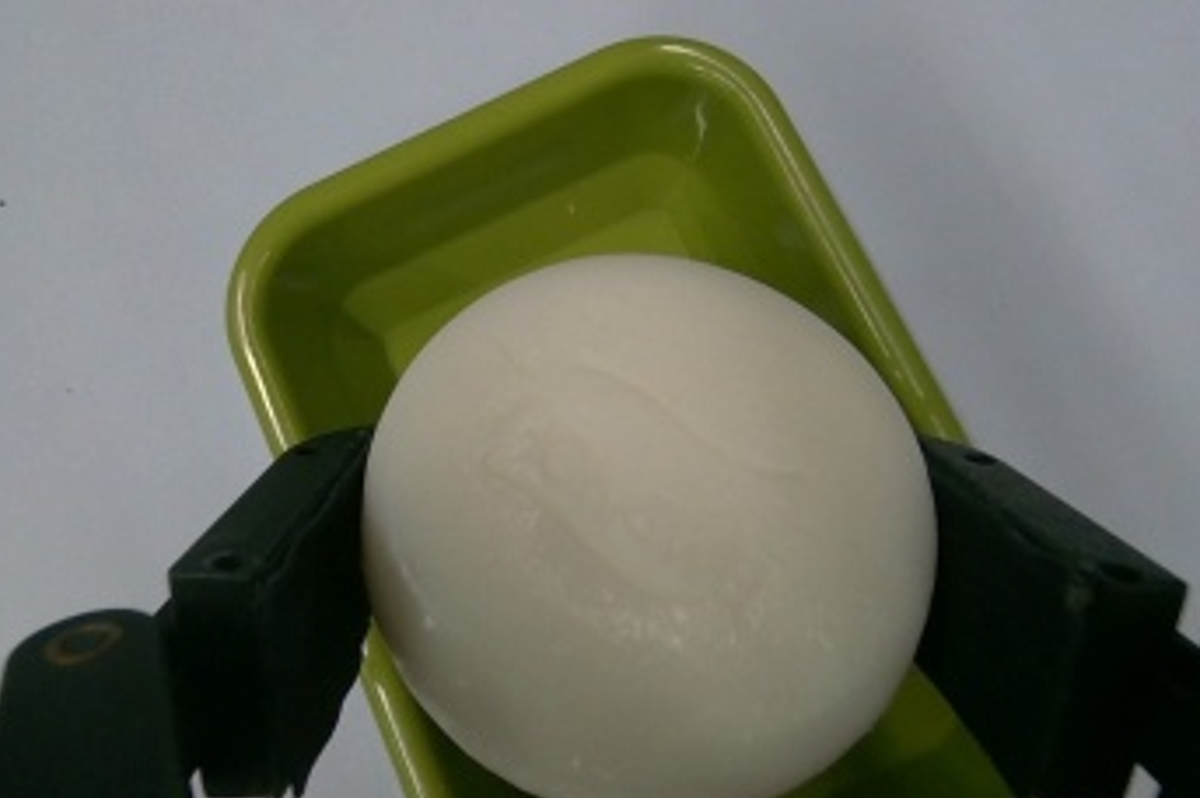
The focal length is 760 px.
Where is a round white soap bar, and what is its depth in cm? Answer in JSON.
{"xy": [652, 540], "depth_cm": 6.7}
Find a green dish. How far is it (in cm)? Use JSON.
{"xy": [634, 155], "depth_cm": 13.1}
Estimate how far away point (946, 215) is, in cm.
14.6
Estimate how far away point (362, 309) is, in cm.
13.5
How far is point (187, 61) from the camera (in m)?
0.166
